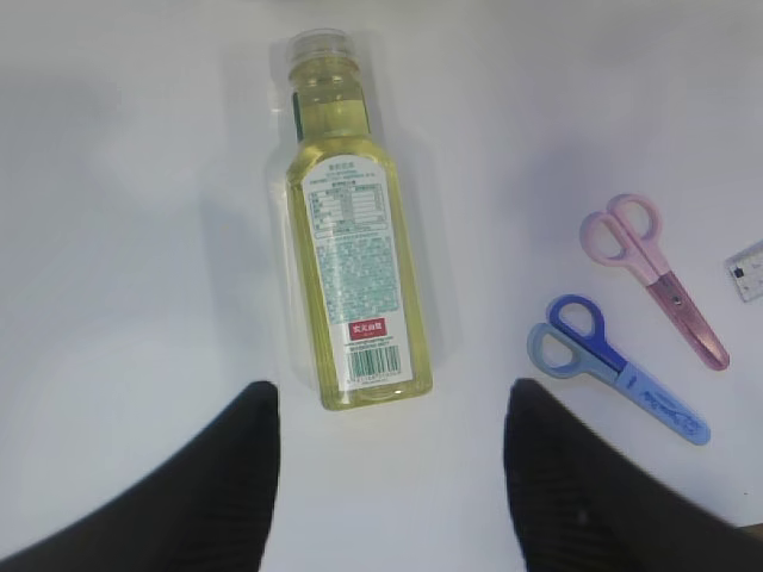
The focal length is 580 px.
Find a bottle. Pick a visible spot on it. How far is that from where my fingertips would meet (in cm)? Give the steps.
Where the fingertips would meet: at (392, 421), depth: about 12.0 cm
Bottle: at (346, 205), depth: about 29.5 cm
Forward = object depth - fingertip depth = 29.5 - 12.0 = 17.5 cm
Right of the fingertips: about -2.0 cm
Down from the fingertips: about -6.2 cm
Distance = sqrt(forward^2 + right^2 + down^2) = sqrt(17.5^2 + (-2.0)^2 + (-6.2)^2) = 18.7 cm
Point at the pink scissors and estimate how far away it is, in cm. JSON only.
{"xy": [639, 255], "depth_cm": 36.6}
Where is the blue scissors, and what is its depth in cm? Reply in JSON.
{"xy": [594, 358], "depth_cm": 35.3}
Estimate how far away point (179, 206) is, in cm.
34.8
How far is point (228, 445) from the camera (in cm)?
9.1
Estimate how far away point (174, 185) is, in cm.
35.0
